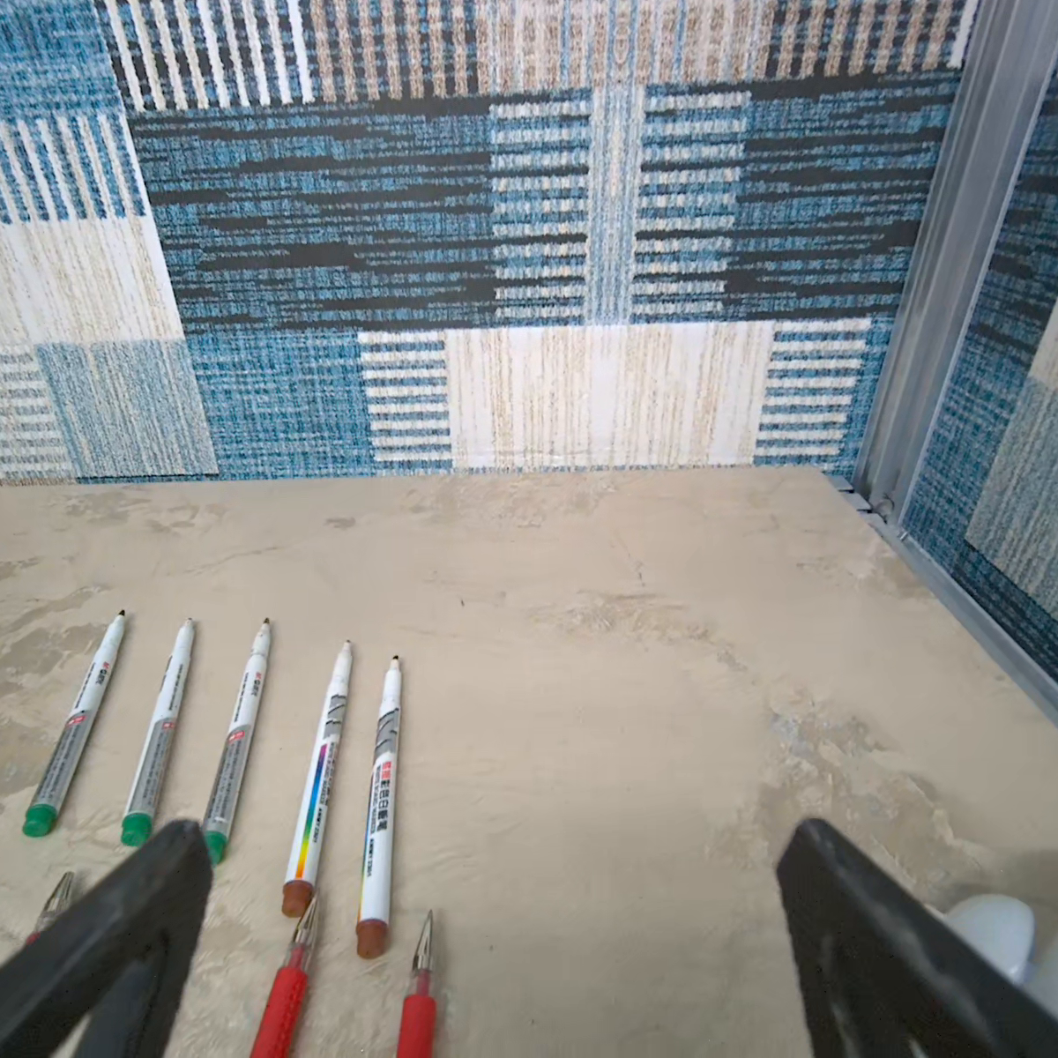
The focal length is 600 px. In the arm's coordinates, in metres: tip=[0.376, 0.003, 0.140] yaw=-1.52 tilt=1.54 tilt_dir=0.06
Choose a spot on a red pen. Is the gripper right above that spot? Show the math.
Red pen: pixel (286, 1001)
Where the gripper would land: below the picture
Offset right in the picture ~ -0.068 m
Offset up in the picture ~ 0.038 m
Picture right, in the arm's axes = (cos(yaw), sin(yaw)) = (cos(-1.52), sin(-1.52)) = (0.051, -0.999)
Picture up, in the arm's axes = (-sin(yaw), cos(yaw)) = (0.999, 0.051)
Move = offset right * picture right + offset up * picture up = -0.068 * (0.051, -0.999) + 0.038 * (0.999, 0.051) = (0.034, 0.070) m
New position = tip + move = (0.376, 0.003) + (0.034, 0.070) = (0.410, 0.073) m
Length of the move = sqrt(0.034**2 + 0.070**2) = 0.078 m
Lined up (within 0.02 m)? 0.078 >= 0.02, so no
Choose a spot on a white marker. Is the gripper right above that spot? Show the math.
White marker: pixel (321, 773)
Where the gripper would land: below the picture
Offset right in the picture ~ -0.075 m
Offset up in the picture ~ 0.115 m
Picture right, in the arm's axes = (cos(yaw), sin(yaw)) = (cos(-1.52), sin(-1.52)) = (0.051, -0.999)
Picture up, in the arm's axes = (-sin(yaw), cos(yaw)) = (0.999, 0.051)
Move = offset right * picture right + offset up * picture up = -0.075 * (0.051, -0.999) + 0.115 * (0.999, 0.051) = (0.111, 0.081) m
New position = tip + move = (0.376, 0.003) + (0.111, 0.081) = (0.487, 0.084) m
Length of the move = sqrt(0.111**2 + 0.081**2) = 0.137 m
Lined up (within 0.02 m)? 0.137 >= 0.02, so no
